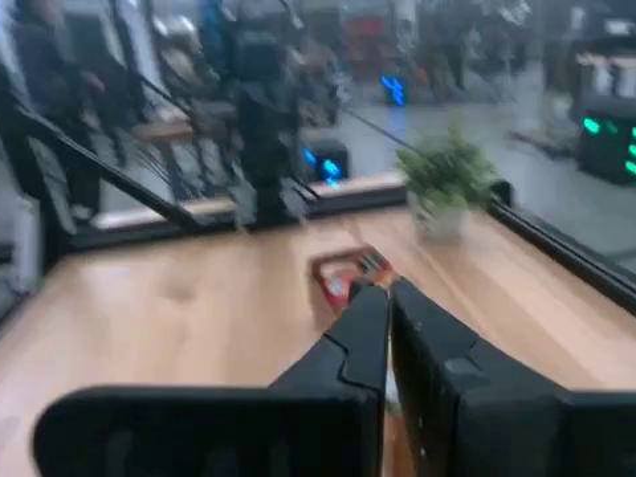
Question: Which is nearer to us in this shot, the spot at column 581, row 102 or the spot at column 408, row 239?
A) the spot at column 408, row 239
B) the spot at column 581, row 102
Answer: A

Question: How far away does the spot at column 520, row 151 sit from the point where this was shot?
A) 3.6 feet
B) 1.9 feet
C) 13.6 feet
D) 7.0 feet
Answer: C

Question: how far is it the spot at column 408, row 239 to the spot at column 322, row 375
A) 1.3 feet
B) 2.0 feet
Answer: B

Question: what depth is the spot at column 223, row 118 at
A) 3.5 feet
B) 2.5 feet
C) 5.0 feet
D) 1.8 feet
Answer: D

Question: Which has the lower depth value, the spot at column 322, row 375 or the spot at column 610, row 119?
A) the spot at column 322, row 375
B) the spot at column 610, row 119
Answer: A

